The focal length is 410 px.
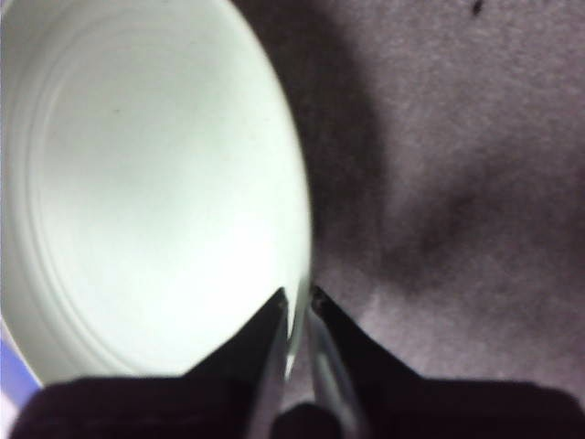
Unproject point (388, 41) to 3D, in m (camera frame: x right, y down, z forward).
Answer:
(0.027, -0.055, 0.128)

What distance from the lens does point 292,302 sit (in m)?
0.136

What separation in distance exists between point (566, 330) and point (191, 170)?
13.7 centimetres

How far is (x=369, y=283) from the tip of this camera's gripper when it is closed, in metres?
0.026

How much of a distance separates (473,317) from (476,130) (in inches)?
2.24

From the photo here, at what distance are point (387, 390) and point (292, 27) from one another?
0.405 ft

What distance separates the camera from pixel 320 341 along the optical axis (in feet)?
0.326

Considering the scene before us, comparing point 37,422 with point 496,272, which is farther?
point 496,272

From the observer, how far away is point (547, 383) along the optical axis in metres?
0.121

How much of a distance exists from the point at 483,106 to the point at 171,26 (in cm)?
11.2

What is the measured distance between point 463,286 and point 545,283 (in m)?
0.022

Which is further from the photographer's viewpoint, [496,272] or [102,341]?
[102,341]

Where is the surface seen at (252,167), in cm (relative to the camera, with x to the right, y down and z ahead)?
(-1.7, -1.9, 15.1)

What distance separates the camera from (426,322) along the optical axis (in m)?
0.134

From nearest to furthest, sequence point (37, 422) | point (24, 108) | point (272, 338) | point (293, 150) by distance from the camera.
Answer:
point (37, 422) < point (272, 338) < point (293, 150) < point (24, 108)

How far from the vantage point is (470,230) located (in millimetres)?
124

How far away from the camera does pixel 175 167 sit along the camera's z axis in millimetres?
167

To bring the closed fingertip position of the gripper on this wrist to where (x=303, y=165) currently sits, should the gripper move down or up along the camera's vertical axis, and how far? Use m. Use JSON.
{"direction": "up", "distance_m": 0.044}

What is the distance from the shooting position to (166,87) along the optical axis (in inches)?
6.31

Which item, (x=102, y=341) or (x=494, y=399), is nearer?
(x=494, y=399)

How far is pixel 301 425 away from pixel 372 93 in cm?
9.9

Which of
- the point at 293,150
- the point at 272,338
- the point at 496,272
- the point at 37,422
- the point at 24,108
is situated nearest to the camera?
the point at 37,422

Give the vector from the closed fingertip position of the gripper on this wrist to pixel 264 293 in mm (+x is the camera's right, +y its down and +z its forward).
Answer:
(-13, 3, 23)

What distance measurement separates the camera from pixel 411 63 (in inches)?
4.95

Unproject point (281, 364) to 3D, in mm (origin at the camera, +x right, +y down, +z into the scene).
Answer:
(-5, 36, 101)

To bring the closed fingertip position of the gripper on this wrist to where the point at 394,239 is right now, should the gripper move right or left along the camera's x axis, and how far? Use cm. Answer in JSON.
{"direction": "right", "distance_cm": 3.1}

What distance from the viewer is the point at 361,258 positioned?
14.2 cm
